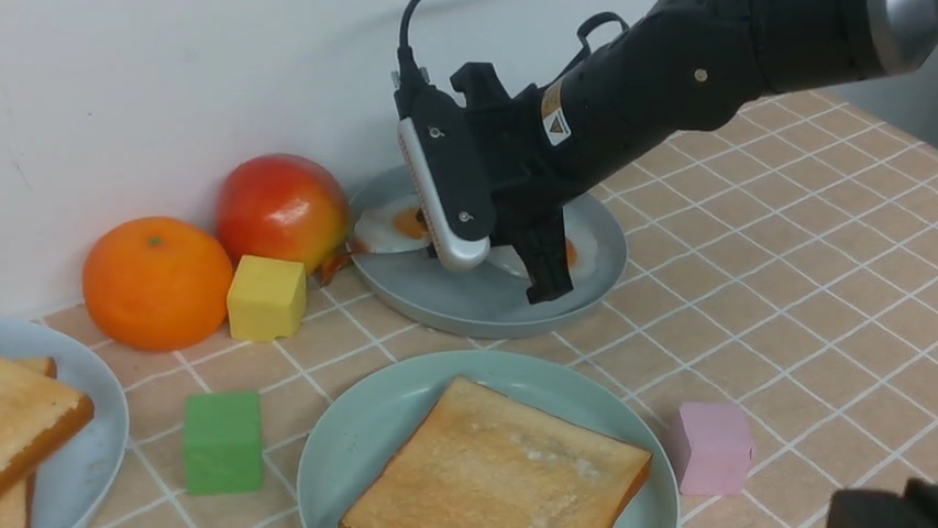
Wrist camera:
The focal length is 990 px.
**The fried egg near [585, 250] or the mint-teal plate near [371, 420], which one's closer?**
mint-teal plate

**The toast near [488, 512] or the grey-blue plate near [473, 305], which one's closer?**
toast

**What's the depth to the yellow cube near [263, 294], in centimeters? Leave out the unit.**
55.2

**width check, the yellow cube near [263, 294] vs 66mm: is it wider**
no

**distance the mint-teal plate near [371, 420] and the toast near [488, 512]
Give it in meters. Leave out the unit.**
0.093

